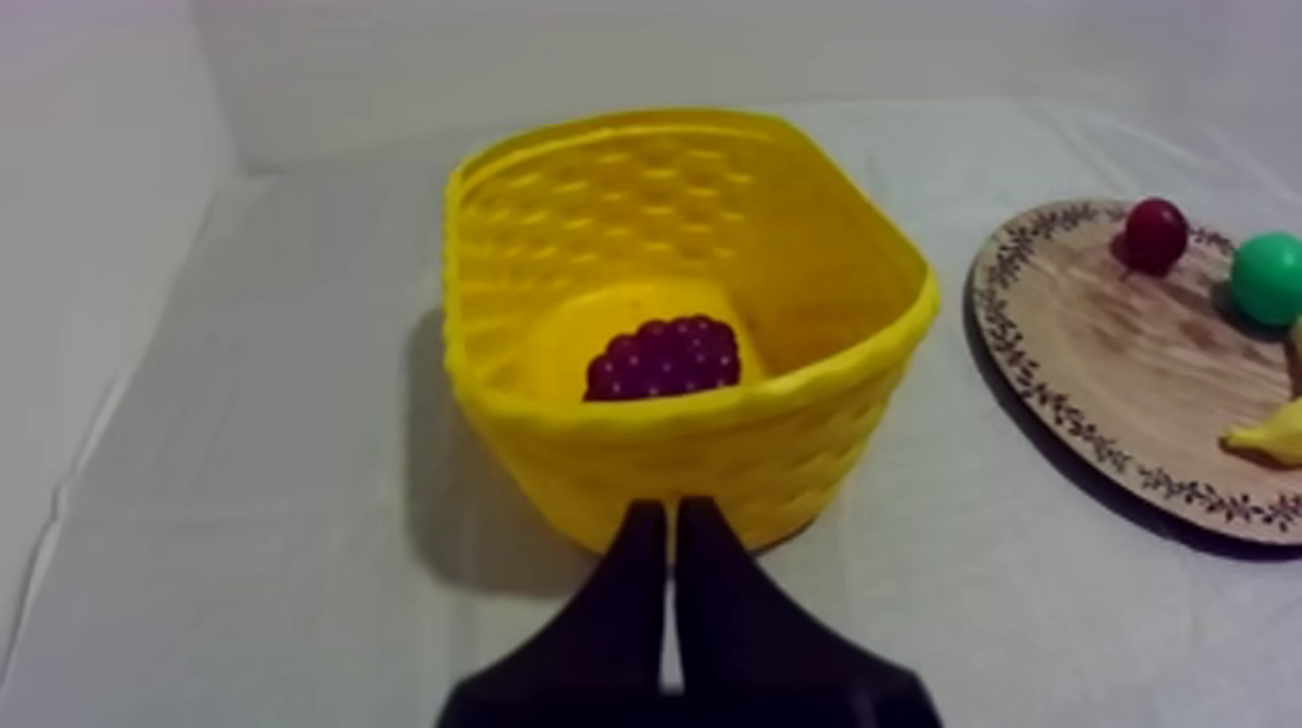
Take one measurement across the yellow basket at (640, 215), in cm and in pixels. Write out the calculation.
True size ≈ 17.7 cm
Edge pixels: (445, 335), (928, 323)
Size in pixels = √((928 − 445)² + (335 − 323)²) = 483 px
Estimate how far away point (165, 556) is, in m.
0.329
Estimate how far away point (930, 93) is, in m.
0.672
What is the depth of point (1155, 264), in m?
0.446
